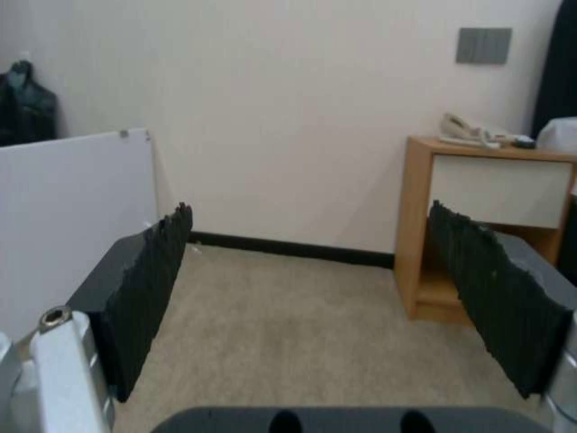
### What's the camera depth reading for pixel x=484, y=207?
a. 0.8m
b. 0.4m
c. 1.8m
d. 3.7m
a

### depth from camera for pixel x=215, y=197
a. 0.6m
b. 5.6m
c. 1.3m
d. 2.7m
c

### Range to pixel x=178, y=136?
a. 2.2m
b. 1.3m
b

### Tell me the distance from the viewpoint to pixel x=49, y=79.
a. 0.8m
b. 1.3m
b

### Which has the larger depth value, pixel x=186, y=122 or pixel x=437, y=323?
a. pixel x=186, y=122
b. pixel x=437, y=323
a

